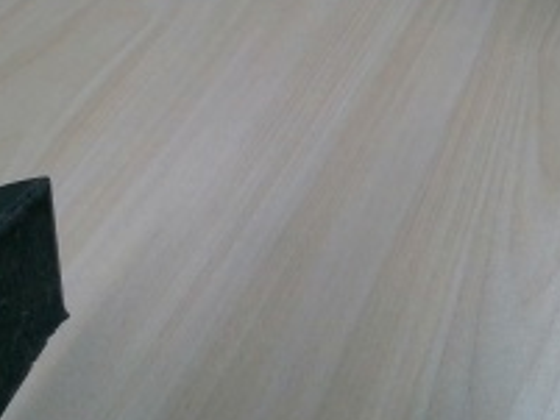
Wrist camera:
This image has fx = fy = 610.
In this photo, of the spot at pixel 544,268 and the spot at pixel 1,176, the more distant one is the spot at pixel 1,176.
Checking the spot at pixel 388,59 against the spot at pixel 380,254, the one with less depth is the spot at pixel 380,254.
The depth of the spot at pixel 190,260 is 17.5cm.
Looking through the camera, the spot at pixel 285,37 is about 22.7cm away.
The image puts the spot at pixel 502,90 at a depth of 20.8cm.
